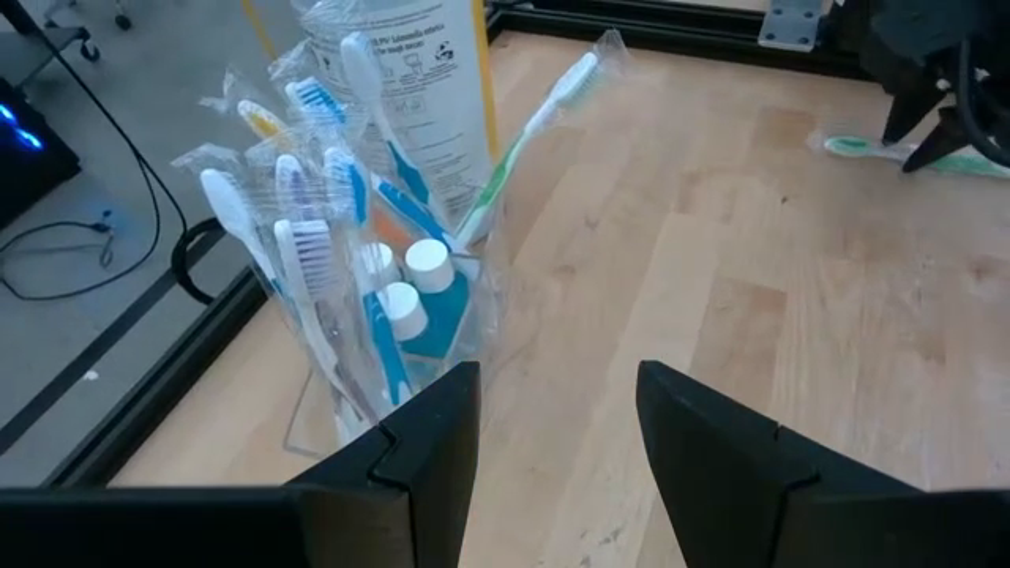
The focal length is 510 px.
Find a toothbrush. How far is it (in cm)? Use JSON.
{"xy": [576, 84], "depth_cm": 28.0}
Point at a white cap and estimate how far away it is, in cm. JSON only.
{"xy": [398, 297], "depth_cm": 25.0}
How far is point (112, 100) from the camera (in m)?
2.299
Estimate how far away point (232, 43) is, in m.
2.542
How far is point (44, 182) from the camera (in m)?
1.907
